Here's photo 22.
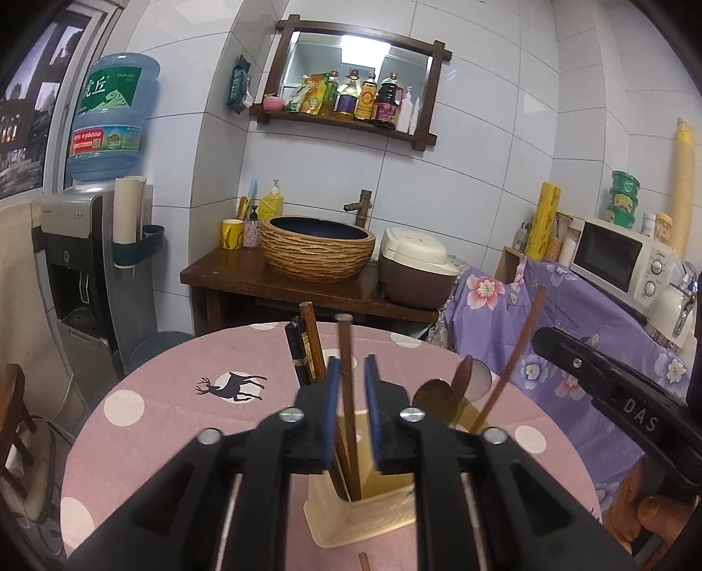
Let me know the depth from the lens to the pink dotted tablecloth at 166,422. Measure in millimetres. Looks like 263 mm.
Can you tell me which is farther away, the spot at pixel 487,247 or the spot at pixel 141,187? Looks like the spot at pixel 487,247.
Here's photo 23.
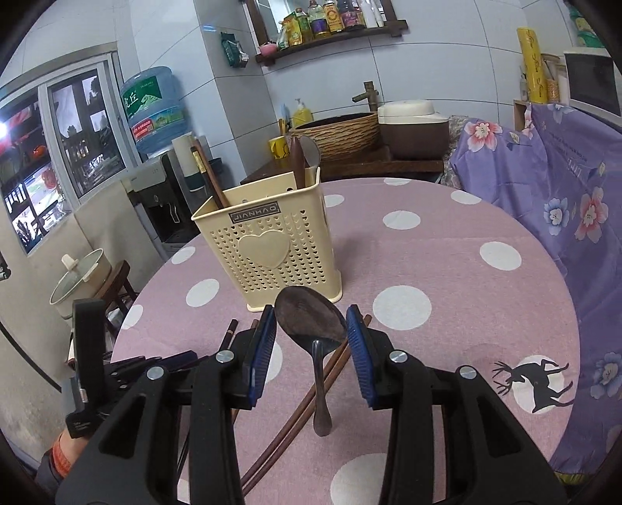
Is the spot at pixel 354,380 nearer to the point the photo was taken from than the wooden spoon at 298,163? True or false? True
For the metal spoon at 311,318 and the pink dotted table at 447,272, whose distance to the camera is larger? Farther: the pink dotted table
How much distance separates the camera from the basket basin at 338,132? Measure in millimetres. Maybe 737 mm.
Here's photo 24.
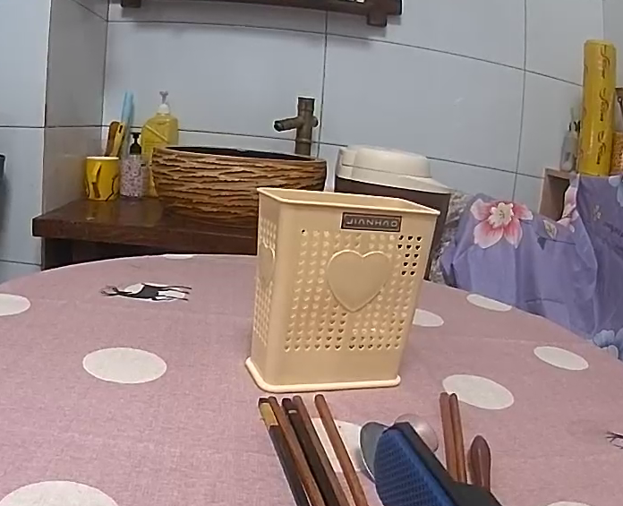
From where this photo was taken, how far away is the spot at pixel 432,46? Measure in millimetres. The camera is 1428 mm from the spot at pixel 432,46.
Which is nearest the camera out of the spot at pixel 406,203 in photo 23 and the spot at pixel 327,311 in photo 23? Going with the spot at pixel 327,311 in photo 23.
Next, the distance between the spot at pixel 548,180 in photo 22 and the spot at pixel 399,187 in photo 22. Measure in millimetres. Roughly 845 mm.
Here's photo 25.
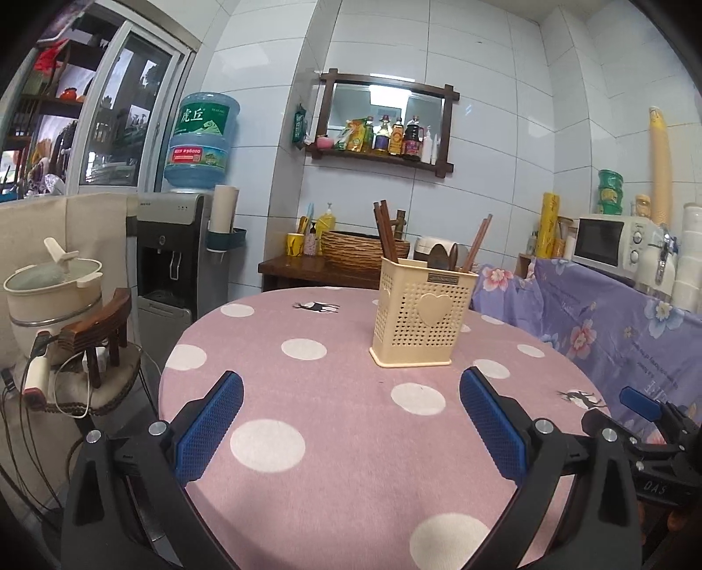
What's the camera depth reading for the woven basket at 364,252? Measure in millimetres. The camera is 992 mm from the woven basket at 364,252.
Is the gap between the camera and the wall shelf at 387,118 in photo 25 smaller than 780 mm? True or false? False
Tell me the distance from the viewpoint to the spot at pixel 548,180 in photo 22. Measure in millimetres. It's roughly 1041 mm from the lens.
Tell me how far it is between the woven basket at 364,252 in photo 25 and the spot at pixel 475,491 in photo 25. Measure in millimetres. That's roughly 885 mm.
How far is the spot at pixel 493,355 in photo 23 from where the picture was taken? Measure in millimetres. 171 mm from the camera.
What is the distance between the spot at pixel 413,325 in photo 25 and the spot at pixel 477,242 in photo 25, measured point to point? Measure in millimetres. Somewhere around 181 mm.
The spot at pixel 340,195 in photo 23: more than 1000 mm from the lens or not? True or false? False
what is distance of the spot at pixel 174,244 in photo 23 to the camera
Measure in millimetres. It's 1014 mm away.
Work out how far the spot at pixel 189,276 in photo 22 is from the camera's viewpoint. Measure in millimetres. Estimated at 688 mm.
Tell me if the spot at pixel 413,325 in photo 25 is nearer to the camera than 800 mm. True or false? True
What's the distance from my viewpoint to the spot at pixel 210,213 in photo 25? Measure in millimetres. About 812 mm from the camera.
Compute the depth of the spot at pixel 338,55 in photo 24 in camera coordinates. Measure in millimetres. Depth: 1413 mm.
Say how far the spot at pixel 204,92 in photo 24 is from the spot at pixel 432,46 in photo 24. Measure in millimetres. Roughly 646 mm in a straight line.
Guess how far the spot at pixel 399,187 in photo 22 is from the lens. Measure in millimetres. 1066 mm or so.
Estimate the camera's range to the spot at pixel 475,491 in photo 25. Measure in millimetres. It's roughly 174 mm from the lens.
